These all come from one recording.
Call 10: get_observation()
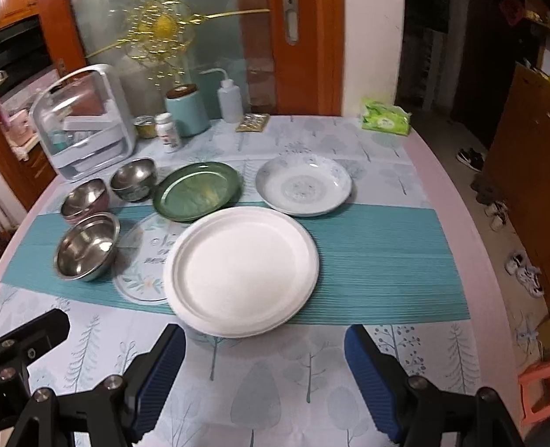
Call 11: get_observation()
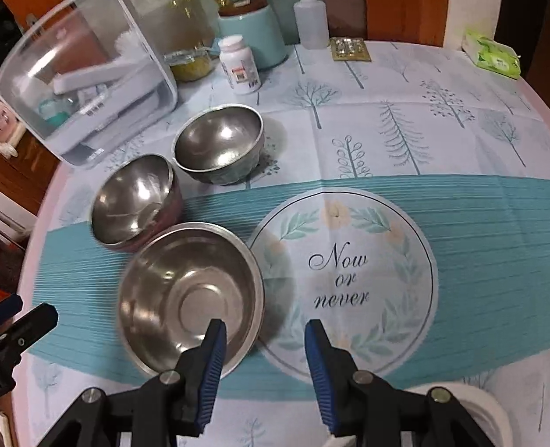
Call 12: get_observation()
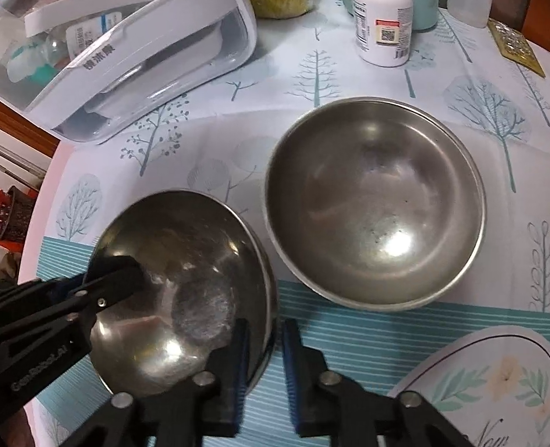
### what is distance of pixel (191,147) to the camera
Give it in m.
Seen from the camera, pixel (191,147) lies at a depth of 0.222 m.

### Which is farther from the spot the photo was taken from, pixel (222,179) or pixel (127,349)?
Of the pair pixel (222,179) and pixel (127,349), the one farther out is pixel (222,179).

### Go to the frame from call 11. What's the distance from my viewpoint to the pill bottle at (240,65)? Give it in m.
The distance between the camera and the pill bottle at (240,65) comes out to 0.357 m.

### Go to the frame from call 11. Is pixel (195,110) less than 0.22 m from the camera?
no

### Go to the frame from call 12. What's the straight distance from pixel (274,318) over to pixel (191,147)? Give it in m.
The segment joining pixel (274,318) and pixel (191,147) has a length of 0.173 m.

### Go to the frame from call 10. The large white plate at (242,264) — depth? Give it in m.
The large white plate at (242,264) has a depth from the camera of 0.391 m.

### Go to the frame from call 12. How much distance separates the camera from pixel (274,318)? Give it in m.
Along the camera's viewing axis, pixel (274,318) is 0.108 m out.

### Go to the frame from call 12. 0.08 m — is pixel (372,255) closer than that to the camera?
no

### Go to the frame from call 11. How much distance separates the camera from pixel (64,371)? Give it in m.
Pixel (64,371) is at a depth of 0.241 m.

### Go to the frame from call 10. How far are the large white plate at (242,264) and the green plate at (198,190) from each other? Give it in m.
The vector from the large white plate at (242,264) to the green plate at (198,190) has a length of 0.202 m.

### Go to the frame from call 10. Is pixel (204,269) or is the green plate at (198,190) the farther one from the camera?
For pixel (204,269) versus the green plate at (198,190), the deeper object is the green plate at (198,190).

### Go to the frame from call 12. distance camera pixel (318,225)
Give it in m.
The camera sees pixel (318,225) at a depth of 0.135 m.

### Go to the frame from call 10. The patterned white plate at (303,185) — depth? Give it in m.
The depth of the patterned white plate at (303,185) is 0.501 m.

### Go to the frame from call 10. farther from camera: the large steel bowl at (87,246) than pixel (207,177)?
no

